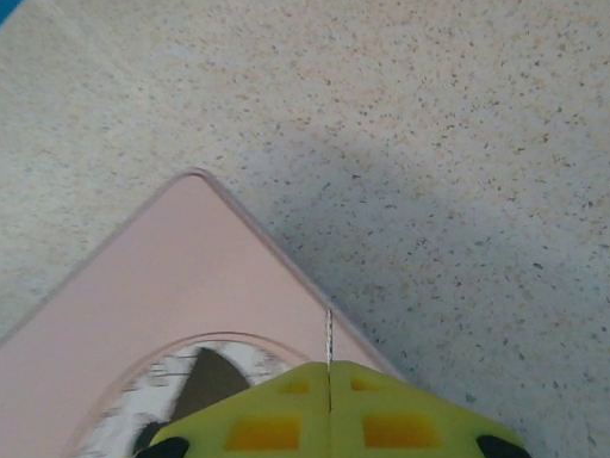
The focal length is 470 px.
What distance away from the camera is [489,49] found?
0.918 ft

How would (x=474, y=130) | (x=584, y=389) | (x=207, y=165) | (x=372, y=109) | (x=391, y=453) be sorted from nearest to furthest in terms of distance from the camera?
1. (x=391, y=453)
2. (x=584, y=389)
3. (x=474, y=130)
4. (x=372, y=109)
5. (x=207, y=165)

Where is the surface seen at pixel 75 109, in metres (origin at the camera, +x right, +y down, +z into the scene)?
(-0.200, -0.105, 0.410)

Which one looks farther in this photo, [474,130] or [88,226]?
[88,226]

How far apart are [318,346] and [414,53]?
224mm

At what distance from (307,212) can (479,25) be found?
16.4 centimetres

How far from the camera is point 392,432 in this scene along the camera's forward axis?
0.074 metres

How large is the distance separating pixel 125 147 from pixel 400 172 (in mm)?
219

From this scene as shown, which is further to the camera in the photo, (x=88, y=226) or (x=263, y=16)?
(x=263, y=16)

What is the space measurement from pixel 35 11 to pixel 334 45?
392 mm

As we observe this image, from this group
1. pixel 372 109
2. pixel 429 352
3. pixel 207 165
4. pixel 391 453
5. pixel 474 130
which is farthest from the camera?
pixel 207 165

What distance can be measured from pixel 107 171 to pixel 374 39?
0.220 meters

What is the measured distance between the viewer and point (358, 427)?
68 millimetres

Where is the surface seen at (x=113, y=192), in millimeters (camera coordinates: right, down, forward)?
(-140, -27, 346)

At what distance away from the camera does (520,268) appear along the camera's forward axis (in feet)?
0.724

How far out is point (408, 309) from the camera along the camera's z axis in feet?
0.762

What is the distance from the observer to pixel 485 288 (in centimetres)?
22.3

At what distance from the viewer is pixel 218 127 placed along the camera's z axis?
33.6 centimetres

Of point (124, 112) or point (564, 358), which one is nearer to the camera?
point (564, 358)

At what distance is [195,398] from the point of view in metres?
0.158

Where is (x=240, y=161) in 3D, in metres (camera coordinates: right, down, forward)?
(-0.043, -0.045, 0.314)

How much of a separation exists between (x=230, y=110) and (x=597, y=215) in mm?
243

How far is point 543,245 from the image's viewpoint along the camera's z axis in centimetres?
22.1
